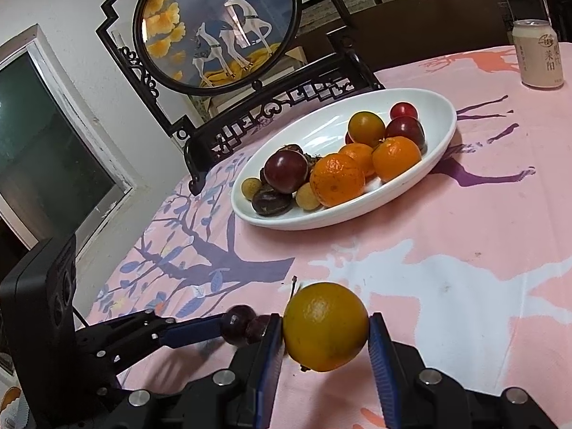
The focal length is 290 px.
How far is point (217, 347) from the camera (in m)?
0.215
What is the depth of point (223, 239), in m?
0.322
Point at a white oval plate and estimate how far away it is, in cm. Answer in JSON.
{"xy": [320, 133], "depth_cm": 38.0}
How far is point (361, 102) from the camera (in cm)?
36.4
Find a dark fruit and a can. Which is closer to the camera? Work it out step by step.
Dark fruit: at (286, 169), depth ≈ 25.0 cm
Can: at (535, 40), depth ≈ 21.6 cm
Depths: 21.6 < 25.0
Closer: can
